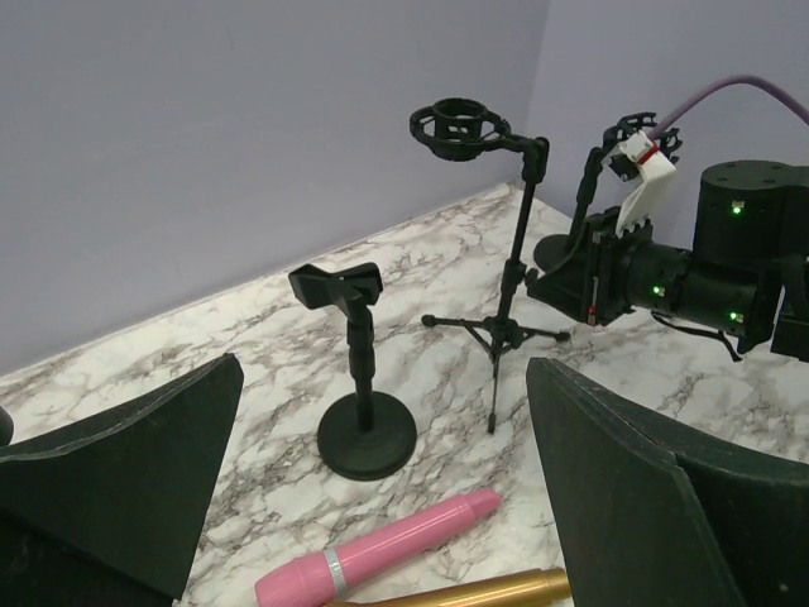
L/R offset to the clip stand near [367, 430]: 4 cm to the left
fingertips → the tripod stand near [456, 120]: 32 cm
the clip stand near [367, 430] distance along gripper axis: 16 cm
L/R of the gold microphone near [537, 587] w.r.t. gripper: right
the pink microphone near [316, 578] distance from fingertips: 33 cm
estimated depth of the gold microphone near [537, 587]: 41 cm
